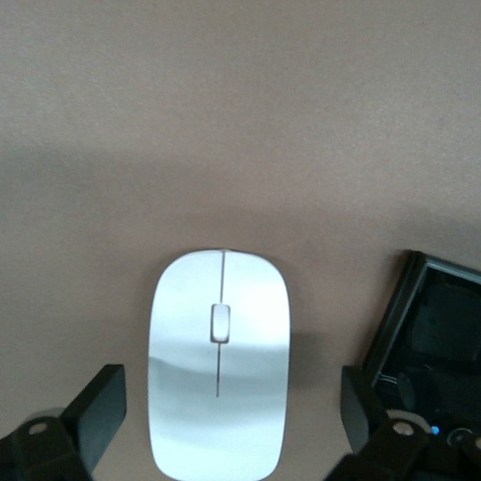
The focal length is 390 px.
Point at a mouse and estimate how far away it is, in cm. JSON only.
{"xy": [219, 318], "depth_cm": 15.2}
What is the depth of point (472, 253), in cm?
16.9
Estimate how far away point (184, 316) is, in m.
0.15
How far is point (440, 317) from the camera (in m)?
0.16
